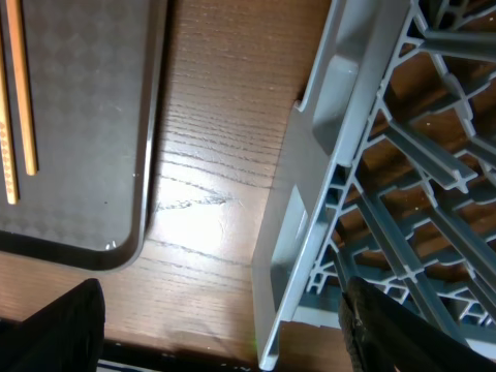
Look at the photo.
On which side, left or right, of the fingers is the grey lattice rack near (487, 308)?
right
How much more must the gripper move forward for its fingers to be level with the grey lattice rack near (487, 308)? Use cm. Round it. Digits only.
11
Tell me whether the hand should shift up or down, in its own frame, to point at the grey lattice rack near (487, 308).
down
